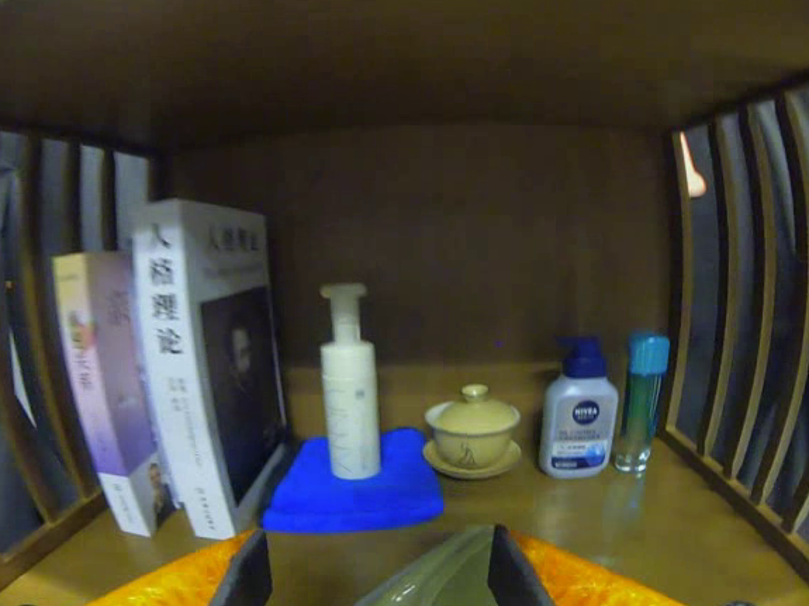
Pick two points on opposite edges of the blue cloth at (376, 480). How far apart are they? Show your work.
Real span ≈ 12.4 cm
Edges: (275, 491), (435, 474)
Span in pixels = sqrt((435 - 275)^2 + (491 - 474)^2) = 161 px
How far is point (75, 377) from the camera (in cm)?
25.8
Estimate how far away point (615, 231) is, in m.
0.389
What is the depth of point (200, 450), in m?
0.280
